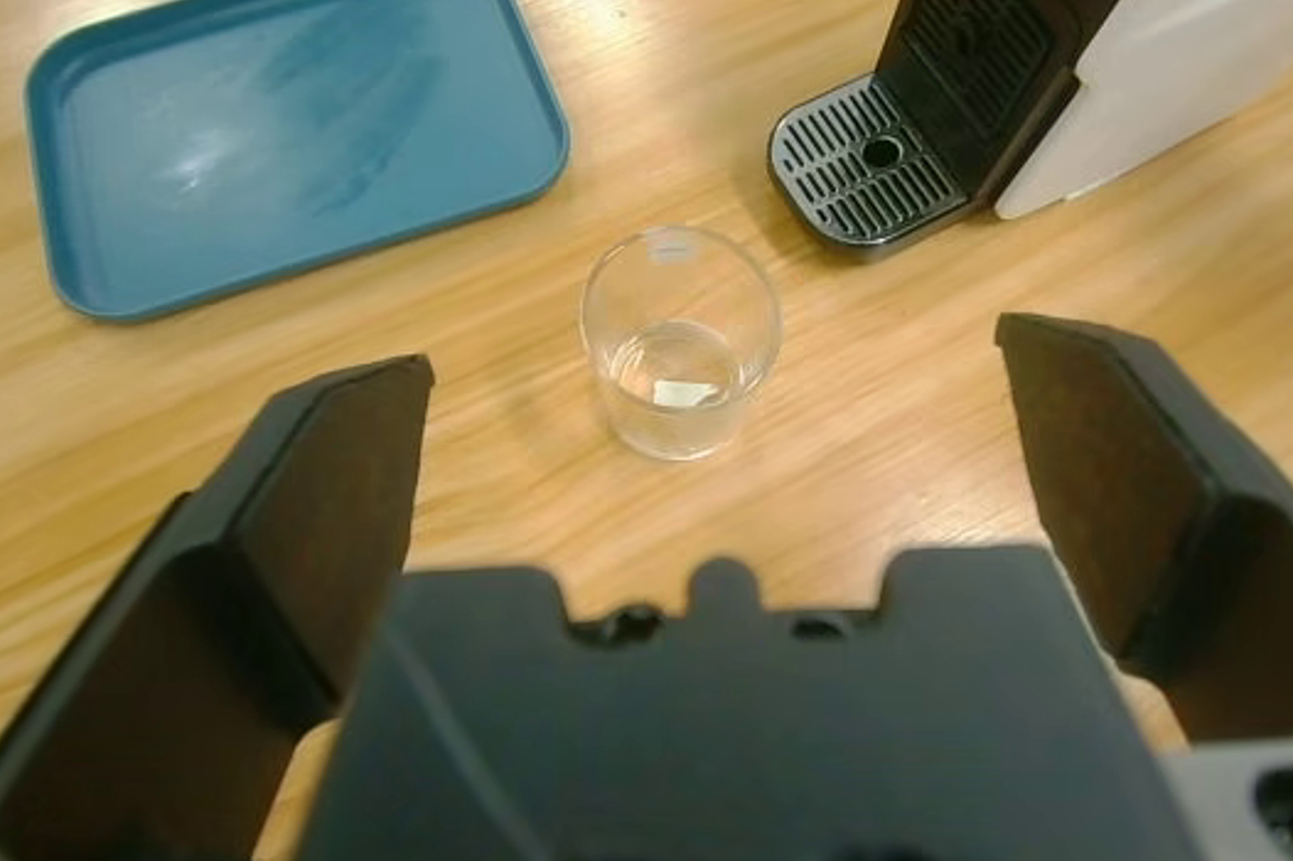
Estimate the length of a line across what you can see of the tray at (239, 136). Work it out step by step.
Real size ≈ 24.1 cm
Opposite edges: (39, 196), (533, 45)
Apparent size = √((533 - 39)² + (196 - 45)²) = 517 px
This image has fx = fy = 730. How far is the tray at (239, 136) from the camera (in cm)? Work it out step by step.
Depth = focal length · real size / apparent size = 730 · 24.1 / 517 = 34.0 cm
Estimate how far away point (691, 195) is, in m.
0.36
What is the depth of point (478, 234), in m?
0.35
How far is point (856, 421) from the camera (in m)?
0.33
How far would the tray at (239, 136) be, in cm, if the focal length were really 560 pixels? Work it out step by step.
Depth = focal length · real size / apparent size = 560 · 24.1 / 517 = 26.1 cm
